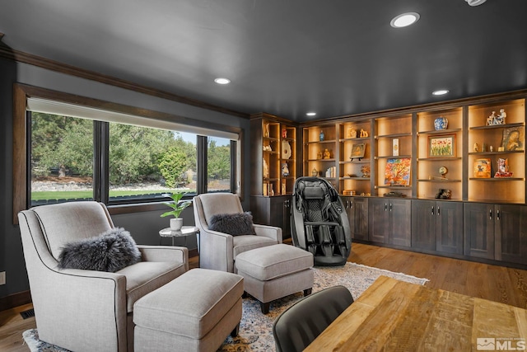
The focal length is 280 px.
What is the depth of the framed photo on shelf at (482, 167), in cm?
421.9
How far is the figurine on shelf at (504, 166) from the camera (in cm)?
405.9
